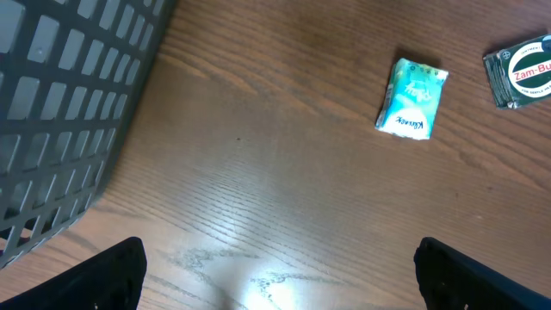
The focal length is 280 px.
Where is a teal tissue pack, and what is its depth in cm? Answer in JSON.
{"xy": [417, 80], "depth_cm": 28.2}
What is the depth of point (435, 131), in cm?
31.7
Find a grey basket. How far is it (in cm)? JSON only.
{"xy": [79, 44], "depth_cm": 18.2}
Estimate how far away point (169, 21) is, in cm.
31.7
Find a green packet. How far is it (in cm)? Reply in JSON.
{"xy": [517, 65], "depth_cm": 28.5}
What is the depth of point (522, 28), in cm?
30.5
